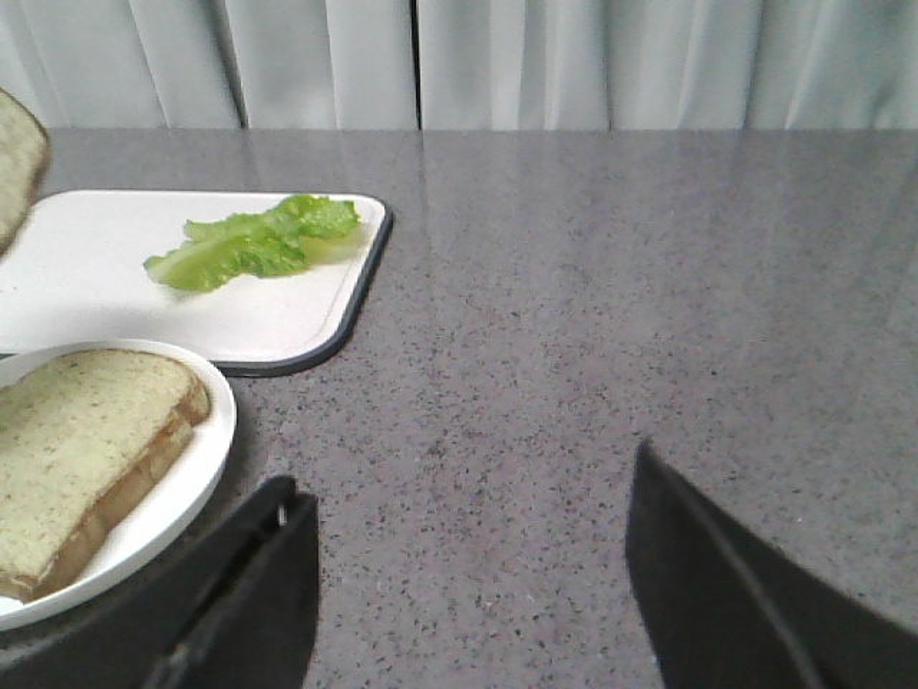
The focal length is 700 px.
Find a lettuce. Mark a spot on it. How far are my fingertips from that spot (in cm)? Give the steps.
Where the fingertips would meet: pixel (472, 522), depth: about 11.7 cm
Lettuce: pixel (307, 230), depth: about 51.2 cm
Forward = object depth - fingertip depth = 51.2 - 11.7 = 39.5 cm
Right of the fingertips: about -10.9 cm
Down from the fingertips: about -10.3 cm
Distance = sqrt(forward^2 + right^2 + down^2) = sqrt(39.5^2 + (-10.9)^2 + (-10.3)^2) = 42.3 cm
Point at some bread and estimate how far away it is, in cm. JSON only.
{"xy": [96, 422], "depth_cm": 33.5}
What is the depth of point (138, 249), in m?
0.539
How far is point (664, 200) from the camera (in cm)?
60.2
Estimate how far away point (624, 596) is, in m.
0.291
